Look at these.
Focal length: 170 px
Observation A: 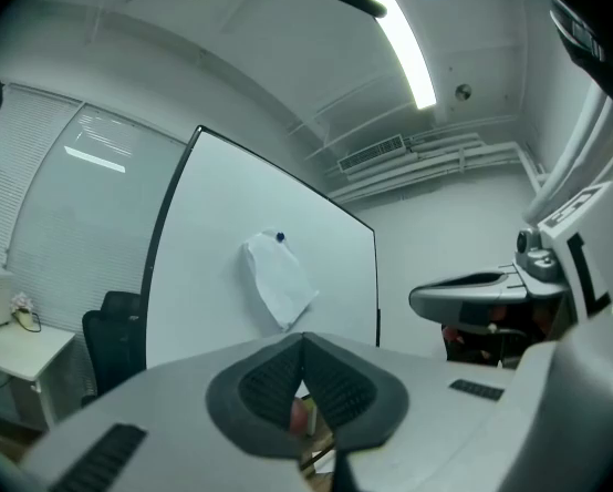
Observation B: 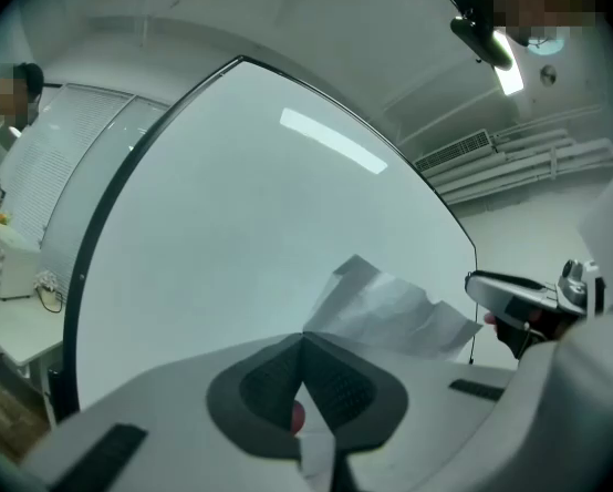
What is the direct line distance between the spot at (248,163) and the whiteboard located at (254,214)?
roughly 2.7 inches
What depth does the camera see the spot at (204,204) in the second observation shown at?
Around 6.2 inches.
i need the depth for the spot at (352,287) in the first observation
32.2 inches, roughly.
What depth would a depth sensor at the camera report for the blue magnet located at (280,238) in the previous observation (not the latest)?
The depth is 21.9 inches.
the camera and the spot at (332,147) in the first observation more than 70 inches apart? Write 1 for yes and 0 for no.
1
